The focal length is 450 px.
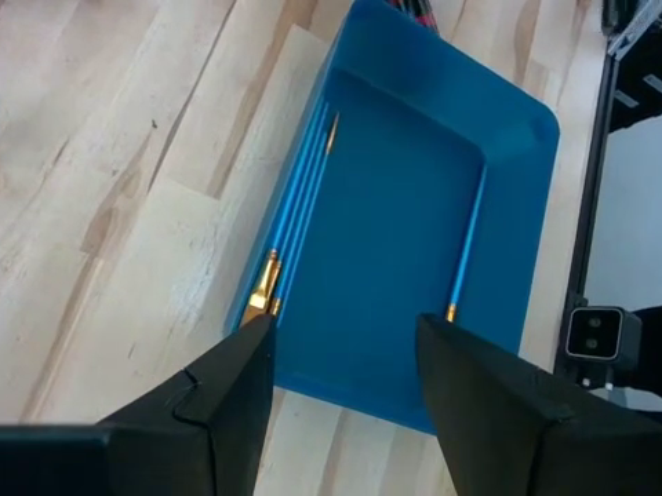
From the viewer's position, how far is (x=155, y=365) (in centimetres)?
26.8

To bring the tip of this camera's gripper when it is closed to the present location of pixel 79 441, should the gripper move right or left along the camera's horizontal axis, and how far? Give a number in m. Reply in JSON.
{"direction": "left", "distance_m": 0.024}

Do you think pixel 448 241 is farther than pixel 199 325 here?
Yes

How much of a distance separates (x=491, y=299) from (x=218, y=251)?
20.0 cm

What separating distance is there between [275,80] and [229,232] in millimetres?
121

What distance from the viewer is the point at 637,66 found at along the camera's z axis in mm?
617

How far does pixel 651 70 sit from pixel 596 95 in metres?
0.22

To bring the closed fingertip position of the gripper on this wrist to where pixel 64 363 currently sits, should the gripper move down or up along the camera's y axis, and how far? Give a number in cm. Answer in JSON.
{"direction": "down", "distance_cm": 4.6}

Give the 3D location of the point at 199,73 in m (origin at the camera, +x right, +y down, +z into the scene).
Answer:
(-0.092, -0.122, 0.307)

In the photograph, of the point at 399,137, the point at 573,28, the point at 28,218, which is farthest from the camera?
the point at 573,28

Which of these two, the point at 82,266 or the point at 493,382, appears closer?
the point at 493,382

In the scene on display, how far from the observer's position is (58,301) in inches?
9.92

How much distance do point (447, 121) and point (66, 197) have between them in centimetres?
29.5

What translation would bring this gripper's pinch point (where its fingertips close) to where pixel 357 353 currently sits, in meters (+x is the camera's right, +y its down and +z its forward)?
(0.014, 0.056, 0.214)

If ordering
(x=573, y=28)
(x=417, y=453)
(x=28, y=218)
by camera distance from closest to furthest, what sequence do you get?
(x=28, y=218) < (x=417, y=453) < (x=573, y=28)

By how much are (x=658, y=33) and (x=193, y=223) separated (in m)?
0.62

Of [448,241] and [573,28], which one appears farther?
[573,28]

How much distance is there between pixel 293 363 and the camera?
30.3 cm

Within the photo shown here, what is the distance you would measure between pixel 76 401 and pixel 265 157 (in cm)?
19.6

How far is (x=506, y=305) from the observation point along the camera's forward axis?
1.047ft

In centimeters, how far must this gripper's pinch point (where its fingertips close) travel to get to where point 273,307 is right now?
19.4

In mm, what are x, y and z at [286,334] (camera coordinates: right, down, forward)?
(-31, 59, 304)

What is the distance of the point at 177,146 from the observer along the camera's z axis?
29.4cm

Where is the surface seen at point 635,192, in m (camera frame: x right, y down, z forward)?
(1.240, -0.228, 1.878)

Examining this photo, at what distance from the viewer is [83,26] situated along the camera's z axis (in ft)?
0.92

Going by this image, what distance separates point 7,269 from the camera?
244mm

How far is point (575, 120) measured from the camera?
0.46 metres
